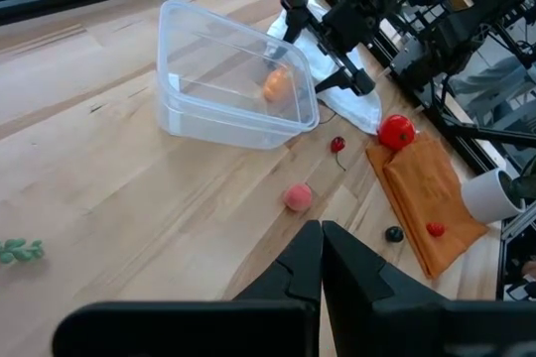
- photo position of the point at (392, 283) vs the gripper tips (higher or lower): lower
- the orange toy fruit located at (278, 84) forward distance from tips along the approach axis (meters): 0.338
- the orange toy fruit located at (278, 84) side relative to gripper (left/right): left
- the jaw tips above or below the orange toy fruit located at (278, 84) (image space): below
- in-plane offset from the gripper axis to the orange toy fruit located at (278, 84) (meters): left: 0.035, up: 0.031
